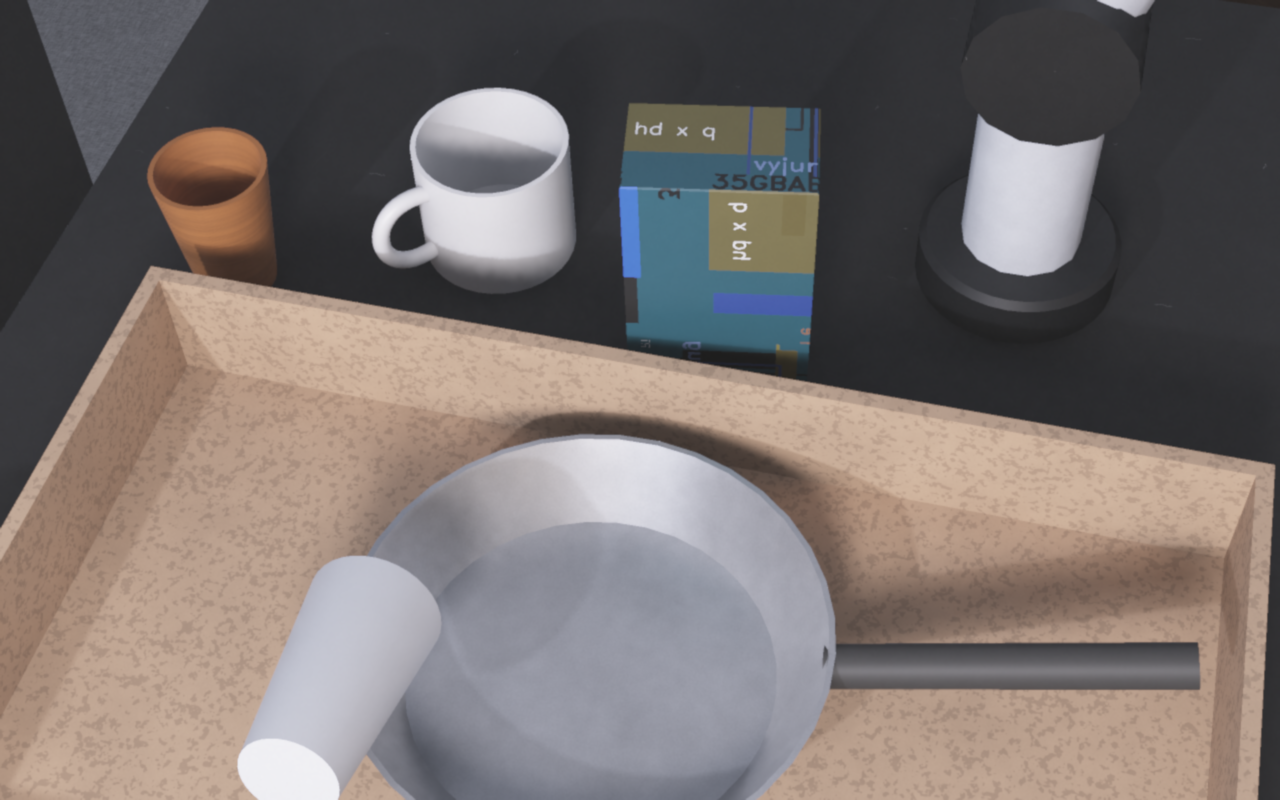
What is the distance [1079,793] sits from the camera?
0.881m

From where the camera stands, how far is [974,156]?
3.358 feet

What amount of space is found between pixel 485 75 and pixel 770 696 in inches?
19.77

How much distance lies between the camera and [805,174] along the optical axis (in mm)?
903

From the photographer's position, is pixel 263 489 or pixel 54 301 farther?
pixel 54 301

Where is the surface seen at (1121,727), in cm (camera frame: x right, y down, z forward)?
(23.5, 16.0, 90.2)

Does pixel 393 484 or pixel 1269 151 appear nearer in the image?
pixel 393 484

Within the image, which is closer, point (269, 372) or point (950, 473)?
point (950, 473)

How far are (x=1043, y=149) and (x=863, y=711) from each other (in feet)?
1.015

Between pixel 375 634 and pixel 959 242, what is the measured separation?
43.3cm

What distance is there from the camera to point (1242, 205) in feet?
3.696

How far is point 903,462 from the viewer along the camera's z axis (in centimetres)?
96.8

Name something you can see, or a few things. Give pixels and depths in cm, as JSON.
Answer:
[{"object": "pan", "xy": [651, 633], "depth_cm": 93.8}, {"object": "cup", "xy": [338, 678], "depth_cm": 80.0}]

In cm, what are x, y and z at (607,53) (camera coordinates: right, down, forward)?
(-2.2, -23.1, 123.2)

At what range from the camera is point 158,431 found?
1.035 m

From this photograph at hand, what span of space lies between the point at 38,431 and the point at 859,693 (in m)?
0.482

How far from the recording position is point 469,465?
95.8cm

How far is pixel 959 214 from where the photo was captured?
1.080 m
